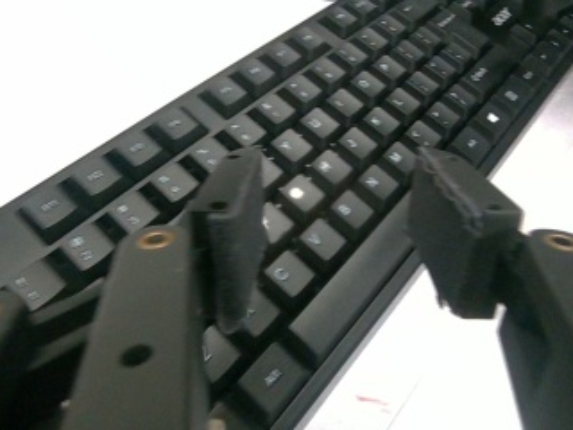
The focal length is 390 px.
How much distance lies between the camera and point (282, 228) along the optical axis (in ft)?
0.49

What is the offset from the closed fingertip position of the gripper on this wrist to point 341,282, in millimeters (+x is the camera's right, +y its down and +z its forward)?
(9, 30, 37)

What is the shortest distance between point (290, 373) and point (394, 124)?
0.12m

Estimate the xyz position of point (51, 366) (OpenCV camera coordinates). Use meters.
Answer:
(-0.037, 0.024, 0.064)

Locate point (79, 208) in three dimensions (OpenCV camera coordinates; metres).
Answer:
(-0.075, -0.002, 0.146)

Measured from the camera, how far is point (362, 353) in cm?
14.9

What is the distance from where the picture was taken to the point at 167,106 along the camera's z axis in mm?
174

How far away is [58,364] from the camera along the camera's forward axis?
0.07 m

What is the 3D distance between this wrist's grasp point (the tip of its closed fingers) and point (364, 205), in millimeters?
56

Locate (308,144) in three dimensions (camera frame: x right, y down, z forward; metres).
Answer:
(0.010, -0.031, 0.169)

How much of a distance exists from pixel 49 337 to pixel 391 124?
6.15 inches

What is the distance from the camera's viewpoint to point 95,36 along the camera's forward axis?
217mm

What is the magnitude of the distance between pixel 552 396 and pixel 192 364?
56 mm

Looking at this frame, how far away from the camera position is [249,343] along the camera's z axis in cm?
13.1

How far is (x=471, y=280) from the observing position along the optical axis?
0.272 feet

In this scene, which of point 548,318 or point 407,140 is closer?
point 548,318

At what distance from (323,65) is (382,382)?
14.7cm

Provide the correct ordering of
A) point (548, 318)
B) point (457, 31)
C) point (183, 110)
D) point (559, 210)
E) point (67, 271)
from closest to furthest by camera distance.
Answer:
1. point (548, 318)
2. point (67, 271)
3. point (183, 110)
4. point (559, 210)
5. point (457, 31)

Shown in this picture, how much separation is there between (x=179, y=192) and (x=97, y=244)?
0.110ft

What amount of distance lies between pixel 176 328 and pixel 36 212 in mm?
112

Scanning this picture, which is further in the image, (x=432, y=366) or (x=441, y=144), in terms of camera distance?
(x=441, y=144)

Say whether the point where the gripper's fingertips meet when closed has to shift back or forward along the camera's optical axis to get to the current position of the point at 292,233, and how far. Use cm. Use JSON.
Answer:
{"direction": "forward", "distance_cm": 4.5}

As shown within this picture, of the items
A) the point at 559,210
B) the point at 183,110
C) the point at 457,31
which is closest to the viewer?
the point at 183,110

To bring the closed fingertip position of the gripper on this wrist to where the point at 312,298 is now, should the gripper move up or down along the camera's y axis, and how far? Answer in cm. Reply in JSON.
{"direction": "down", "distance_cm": 3.5}

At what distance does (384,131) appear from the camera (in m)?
0.18

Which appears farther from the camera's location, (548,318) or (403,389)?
(403,389)

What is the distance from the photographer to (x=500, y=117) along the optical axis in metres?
0.19
